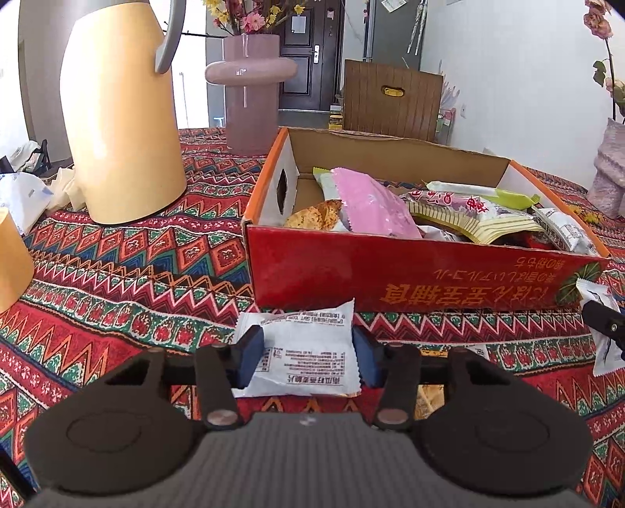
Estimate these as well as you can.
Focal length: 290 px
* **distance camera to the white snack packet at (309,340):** 0.14 metres.
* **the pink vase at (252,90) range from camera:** 0.38 metres.
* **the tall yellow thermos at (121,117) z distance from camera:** 0.22 metres.
